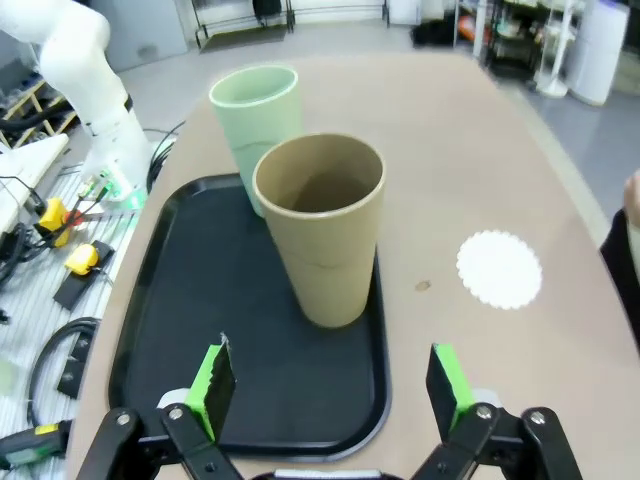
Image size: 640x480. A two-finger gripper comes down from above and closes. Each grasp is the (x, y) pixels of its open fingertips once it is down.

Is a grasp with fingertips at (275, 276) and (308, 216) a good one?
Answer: Yes

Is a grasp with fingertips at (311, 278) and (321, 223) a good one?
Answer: Yes

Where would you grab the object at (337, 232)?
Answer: [[250, 214], [379, 241]]

